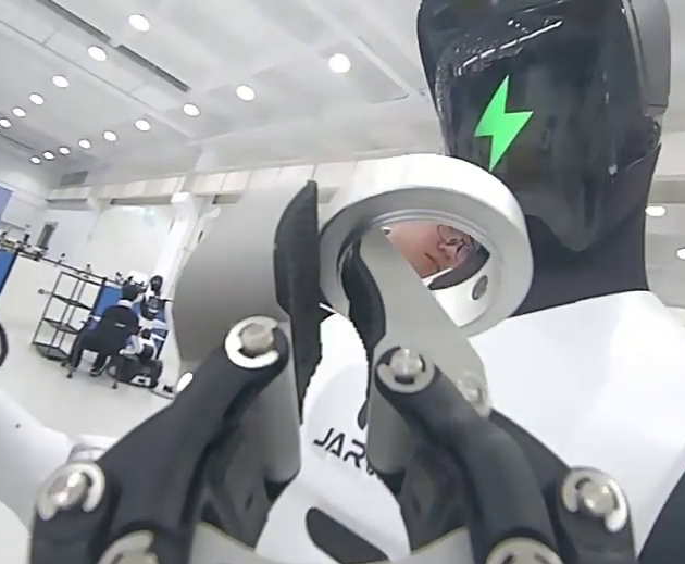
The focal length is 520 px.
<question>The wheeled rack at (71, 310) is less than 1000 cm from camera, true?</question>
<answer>Yes.</answer>
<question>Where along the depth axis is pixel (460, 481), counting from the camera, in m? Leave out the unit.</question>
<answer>0.077</answer>
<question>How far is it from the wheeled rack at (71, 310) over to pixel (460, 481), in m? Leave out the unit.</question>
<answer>6.834</answer>
